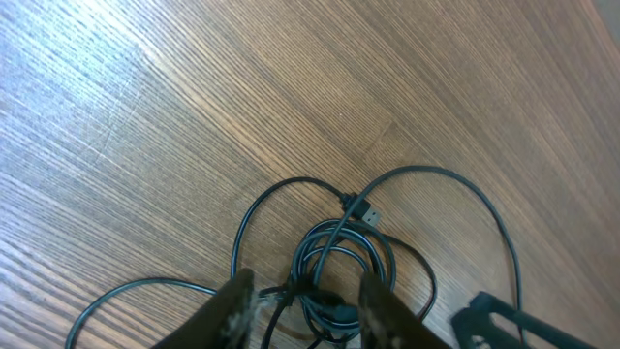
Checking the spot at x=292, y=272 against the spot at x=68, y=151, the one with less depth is the spot at x=68, y=151.
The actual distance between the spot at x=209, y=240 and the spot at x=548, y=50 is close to 37.8 cm.
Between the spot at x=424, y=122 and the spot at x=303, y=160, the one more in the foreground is the spot at x=303, y=160.
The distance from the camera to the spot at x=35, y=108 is 17.3 cm.
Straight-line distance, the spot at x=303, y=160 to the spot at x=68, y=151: 14.4 cm.
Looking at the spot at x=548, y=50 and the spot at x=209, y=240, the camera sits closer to the spot at x=209, y=240.
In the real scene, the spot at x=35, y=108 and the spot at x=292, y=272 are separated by 18.4 cm, point to point.
